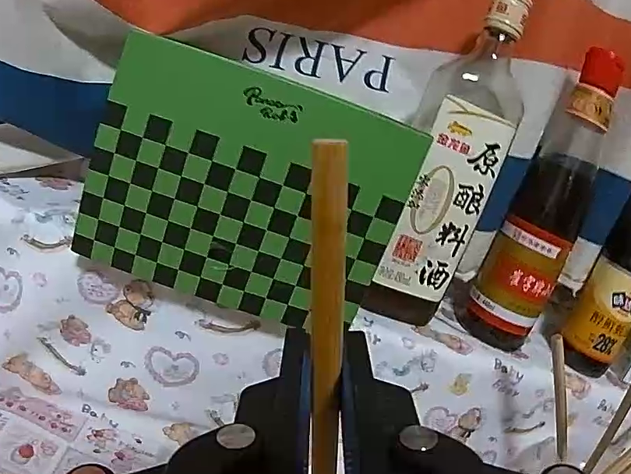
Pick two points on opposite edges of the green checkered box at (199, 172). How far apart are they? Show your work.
True size ≈ 17.2 cm
Endpoints: (96, 136), (388, 239)
Apparent size = √((388 - 96)² + (239 - 136)²) = 310 px
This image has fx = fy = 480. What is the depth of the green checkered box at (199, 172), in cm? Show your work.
Distance from the camera = focal length · true size / apparent size = 480 · 17.2 / 310 = 26.6 cm
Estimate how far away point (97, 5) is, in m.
0.273
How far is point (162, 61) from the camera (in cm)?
22.9
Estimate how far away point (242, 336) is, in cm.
30.0
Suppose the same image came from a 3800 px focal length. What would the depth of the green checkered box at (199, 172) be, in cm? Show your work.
Distance from the camera = focal length · true size / apparent size = 3800 · 17.2 / 310 = 210.8 cm
